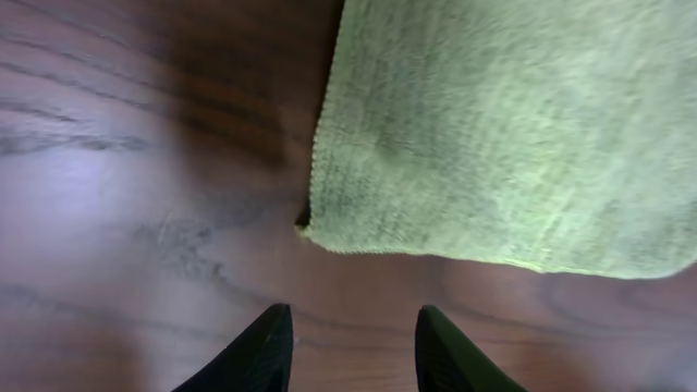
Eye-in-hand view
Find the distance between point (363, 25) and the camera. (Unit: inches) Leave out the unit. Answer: 4.5
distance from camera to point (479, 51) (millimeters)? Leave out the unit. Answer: 133
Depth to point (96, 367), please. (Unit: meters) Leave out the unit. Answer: 0.130
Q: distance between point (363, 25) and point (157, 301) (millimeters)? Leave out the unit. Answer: 120
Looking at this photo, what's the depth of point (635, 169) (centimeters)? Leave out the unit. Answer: 20.2
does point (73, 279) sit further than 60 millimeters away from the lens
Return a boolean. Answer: True
